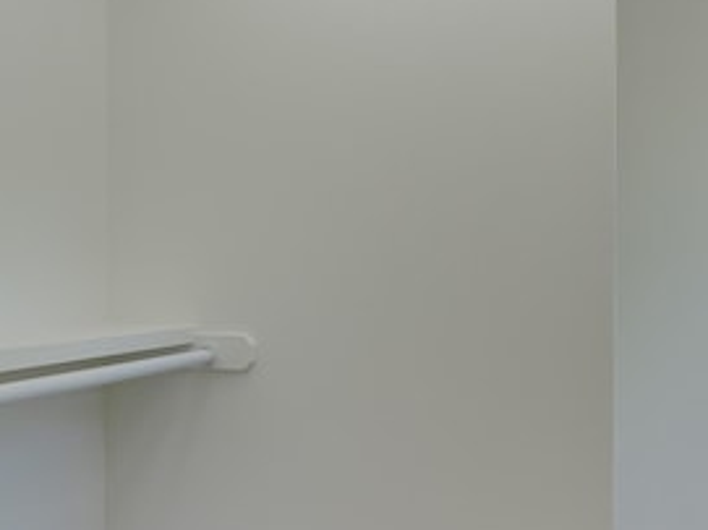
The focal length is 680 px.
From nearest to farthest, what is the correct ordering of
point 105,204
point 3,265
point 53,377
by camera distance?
point 53,377 → point 3,265 → point 105,204

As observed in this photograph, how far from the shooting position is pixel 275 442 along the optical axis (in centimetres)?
154

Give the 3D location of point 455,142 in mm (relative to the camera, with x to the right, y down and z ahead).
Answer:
(222, -257, 1424)

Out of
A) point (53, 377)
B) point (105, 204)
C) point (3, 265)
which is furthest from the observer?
point (105, 204)

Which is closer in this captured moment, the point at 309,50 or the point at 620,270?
the point at 309,50

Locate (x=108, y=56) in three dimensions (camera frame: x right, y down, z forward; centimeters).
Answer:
(-58, -50, 172)

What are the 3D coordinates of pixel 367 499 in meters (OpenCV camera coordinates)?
(0.04, 0.52, 1.47)

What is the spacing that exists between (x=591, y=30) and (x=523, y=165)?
0.30 m

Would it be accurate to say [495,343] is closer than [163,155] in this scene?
Yes

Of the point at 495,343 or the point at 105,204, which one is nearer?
the point at 495,343

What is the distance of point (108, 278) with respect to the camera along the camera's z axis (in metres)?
1.71

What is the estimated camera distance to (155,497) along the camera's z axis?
165 centimetres

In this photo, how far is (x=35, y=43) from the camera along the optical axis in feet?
5.06

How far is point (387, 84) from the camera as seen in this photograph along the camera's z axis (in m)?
1.48

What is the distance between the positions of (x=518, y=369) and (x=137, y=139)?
3.43 ft

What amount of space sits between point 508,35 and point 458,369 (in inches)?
27.6

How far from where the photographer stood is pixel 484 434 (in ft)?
4.55

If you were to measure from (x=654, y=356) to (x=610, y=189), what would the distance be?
907 millimetres

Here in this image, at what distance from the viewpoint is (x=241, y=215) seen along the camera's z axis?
1.59 meters

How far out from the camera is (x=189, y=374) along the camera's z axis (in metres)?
1.62

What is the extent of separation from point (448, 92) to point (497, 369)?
1.94ft

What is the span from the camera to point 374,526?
57.4 inches

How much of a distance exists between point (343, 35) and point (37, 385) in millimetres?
931
